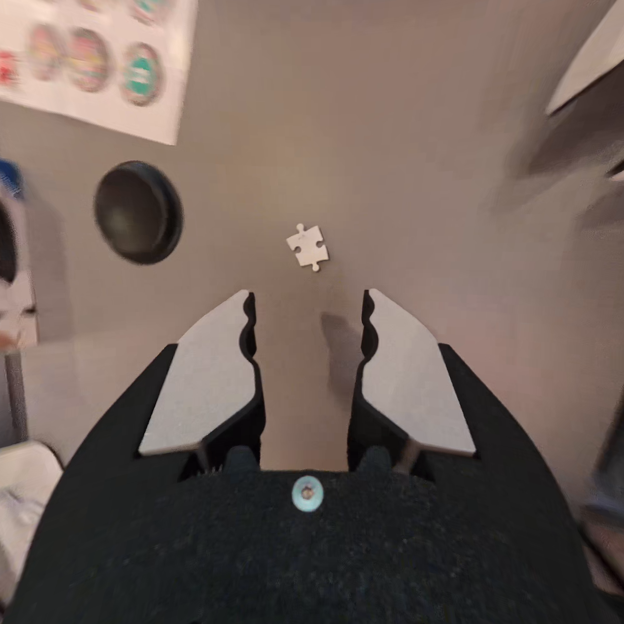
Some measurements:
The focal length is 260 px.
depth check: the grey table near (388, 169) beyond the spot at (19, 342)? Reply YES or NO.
NO
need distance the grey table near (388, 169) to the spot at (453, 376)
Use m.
Just about 0.171 metres.
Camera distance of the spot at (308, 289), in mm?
Close to 224 millimetres.
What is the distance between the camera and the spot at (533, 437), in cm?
Roughly 20.7 centimetres from the viewpoint.
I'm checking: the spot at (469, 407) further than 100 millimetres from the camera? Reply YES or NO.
NO
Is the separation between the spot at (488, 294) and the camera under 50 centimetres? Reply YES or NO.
YES
